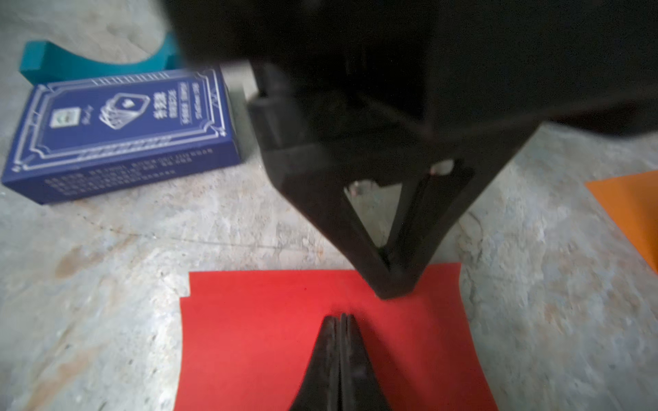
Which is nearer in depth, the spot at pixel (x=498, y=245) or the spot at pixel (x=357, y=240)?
The spot at pixel (x=357, y=240) is in front.
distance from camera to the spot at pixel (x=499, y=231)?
The camera is 129 mm from the spot at pixel (x=499, y=231).
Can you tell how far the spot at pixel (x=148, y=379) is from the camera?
Around 86 mm.
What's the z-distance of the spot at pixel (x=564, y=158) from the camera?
Approximately 163 mm.
